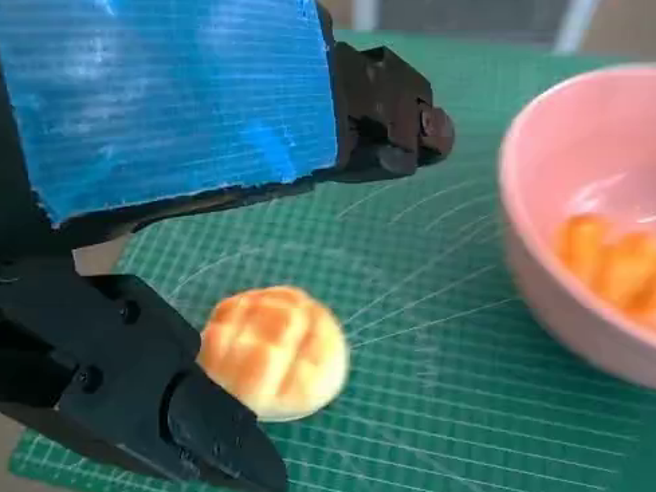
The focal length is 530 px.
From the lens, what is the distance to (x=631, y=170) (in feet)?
1.081

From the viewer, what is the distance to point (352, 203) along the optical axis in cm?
37.2

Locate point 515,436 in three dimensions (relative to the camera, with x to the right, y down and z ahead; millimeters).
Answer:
(99, 100, 270)

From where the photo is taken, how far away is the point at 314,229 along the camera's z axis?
35.9 cm

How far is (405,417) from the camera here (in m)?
0.279

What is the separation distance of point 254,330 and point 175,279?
9.6cm

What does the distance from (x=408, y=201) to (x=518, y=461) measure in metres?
0.183

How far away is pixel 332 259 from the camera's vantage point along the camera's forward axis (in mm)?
344

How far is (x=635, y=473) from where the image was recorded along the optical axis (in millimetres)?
256

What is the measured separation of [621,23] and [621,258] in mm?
1761

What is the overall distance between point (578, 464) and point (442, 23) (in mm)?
1404

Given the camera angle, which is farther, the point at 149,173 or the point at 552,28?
the point at 552,28

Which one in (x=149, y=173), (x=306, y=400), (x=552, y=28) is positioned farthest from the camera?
(x=552, y=28)

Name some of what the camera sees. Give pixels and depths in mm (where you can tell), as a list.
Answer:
- bun (275, 353): 259 mm
- bowl (641, 231)

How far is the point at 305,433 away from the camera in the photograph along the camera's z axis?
0.276 metres

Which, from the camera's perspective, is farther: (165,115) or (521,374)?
(521,374)

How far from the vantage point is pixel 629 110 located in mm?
308

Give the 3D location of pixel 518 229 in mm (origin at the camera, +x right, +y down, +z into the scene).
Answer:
(85, -7, 234)
